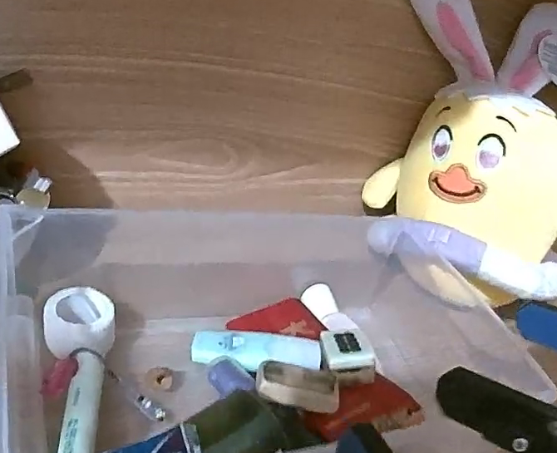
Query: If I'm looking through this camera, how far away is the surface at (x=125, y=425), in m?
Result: approx. 0.224 m
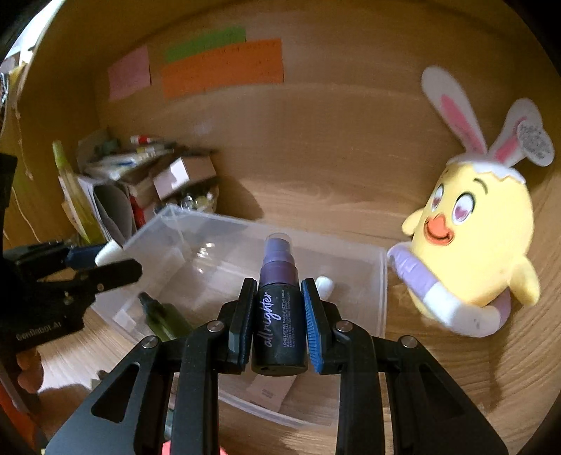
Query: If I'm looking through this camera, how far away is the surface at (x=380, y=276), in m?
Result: approx. 0.163 m
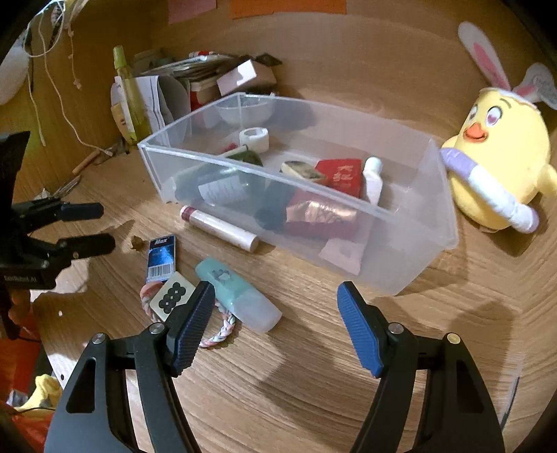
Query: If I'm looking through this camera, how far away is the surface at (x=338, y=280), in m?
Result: approx. 0.155 m
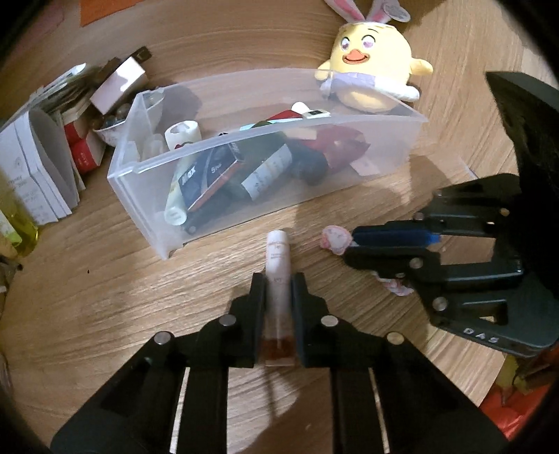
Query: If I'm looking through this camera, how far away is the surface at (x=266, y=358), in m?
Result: approx. 0.095 m
